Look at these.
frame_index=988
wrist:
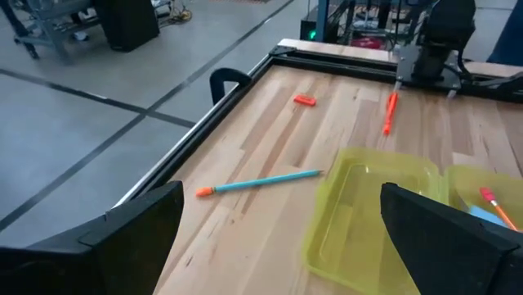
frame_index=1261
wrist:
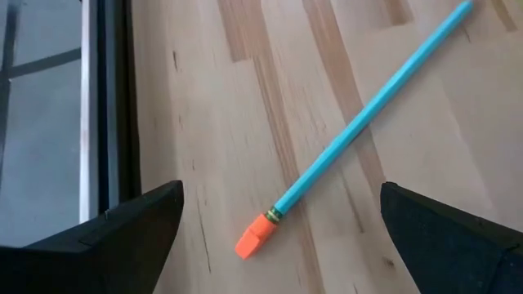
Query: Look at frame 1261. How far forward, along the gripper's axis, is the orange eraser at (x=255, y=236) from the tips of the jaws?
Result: roughly 1.8 cm
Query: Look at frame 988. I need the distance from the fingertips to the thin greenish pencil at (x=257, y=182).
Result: roughly 29.3 cm
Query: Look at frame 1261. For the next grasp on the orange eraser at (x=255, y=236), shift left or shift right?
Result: left
